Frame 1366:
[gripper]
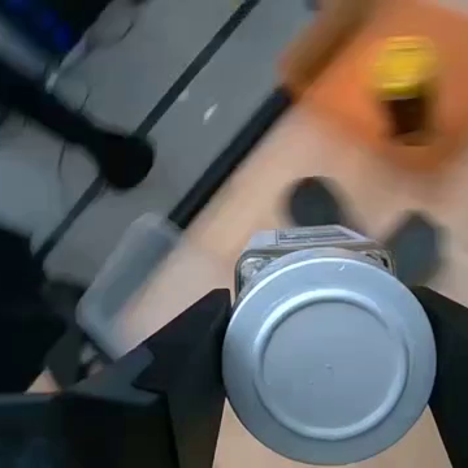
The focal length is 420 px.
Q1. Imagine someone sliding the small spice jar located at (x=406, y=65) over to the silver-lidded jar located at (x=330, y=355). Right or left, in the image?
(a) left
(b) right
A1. a

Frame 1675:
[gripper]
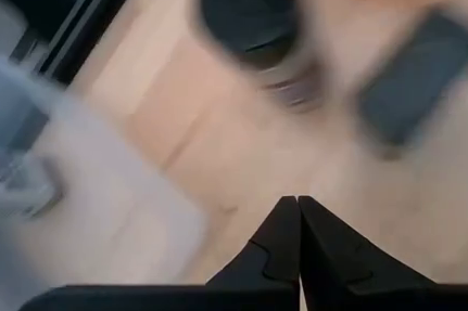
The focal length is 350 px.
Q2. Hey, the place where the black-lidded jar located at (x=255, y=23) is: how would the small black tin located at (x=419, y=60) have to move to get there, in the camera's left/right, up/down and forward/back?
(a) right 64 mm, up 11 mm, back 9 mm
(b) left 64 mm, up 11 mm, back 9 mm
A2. b

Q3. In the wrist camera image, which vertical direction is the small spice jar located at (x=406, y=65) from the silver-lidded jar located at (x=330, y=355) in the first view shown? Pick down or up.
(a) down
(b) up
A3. b

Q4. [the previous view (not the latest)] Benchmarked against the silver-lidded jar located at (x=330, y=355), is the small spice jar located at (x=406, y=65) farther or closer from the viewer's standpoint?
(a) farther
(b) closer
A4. a

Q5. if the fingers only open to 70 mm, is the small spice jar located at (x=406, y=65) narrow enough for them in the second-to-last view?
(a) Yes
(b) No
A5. a

